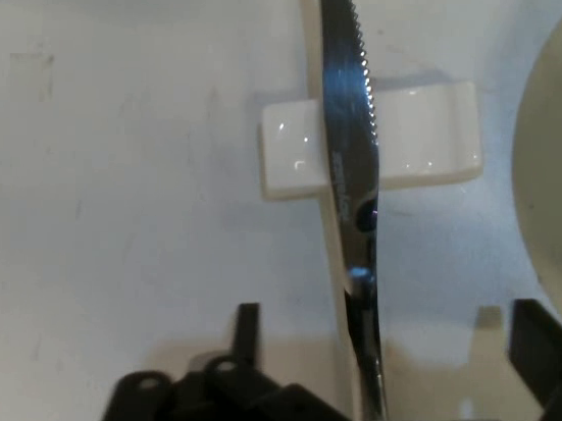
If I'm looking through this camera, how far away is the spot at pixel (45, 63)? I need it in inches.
9.8 in

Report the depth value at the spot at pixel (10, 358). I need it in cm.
24.0 cm

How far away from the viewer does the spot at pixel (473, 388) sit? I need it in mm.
217 mm

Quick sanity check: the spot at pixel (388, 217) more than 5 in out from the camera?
Yes

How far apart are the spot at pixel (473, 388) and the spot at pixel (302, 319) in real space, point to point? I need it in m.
0.064 m

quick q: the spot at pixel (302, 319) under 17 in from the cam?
Yes

